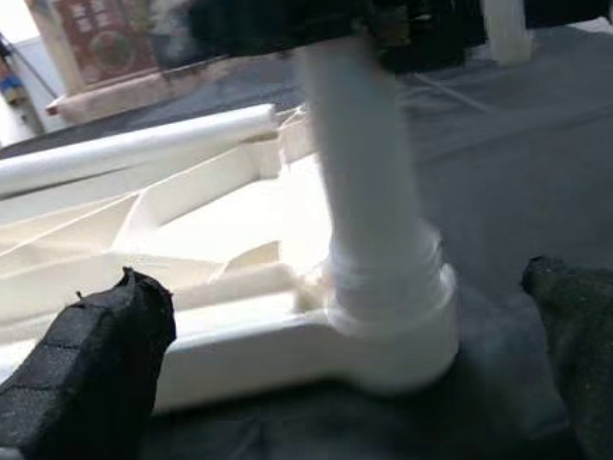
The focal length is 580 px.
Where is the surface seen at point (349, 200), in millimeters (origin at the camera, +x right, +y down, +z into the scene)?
(15, -10, 202)

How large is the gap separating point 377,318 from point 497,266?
105mm

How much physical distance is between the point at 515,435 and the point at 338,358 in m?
0.076

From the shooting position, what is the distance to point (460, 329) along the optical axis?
0.257 m

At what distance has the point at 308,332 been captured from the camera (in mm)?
242

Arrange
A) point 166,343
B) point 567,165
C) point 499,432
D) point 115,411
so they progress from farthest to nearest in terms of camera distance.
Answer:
point 567,165 → point 499,432 → point 166,343 → point 115,411

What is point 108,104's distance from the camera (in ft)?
3.878

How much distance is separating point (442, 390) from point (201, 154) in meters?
0.310

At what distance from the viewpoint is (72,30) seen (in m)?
1.148

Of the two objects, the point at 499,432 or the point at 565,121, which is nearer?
the point at 499,432

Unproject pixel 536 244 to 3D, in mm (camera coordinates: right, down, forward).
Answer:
(125, 8, 307)

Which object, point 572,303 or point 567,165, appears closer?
point 572,303

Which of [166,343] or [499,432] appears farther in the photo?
[499,432]

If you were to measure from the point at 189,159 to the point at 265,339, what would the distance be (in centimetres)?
26.0

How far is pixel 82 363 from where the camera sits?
7.1 cm

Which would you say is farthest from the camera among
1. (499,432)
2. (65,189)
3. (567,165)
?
(65,189)

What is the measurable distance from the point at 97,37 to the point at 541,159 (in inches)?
40.24

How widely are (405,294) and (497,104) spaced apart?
352mm

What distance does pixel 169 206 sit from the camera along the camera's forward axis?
17.10 inches

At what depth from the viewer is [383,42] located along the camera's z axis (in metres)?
0.159

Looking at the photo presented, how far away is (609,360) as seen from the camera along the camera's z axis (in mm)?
78

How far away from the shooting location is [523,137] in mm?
437

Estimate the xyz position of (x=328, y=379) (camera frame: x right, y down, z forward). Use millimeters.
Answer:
(10, 66, 249)
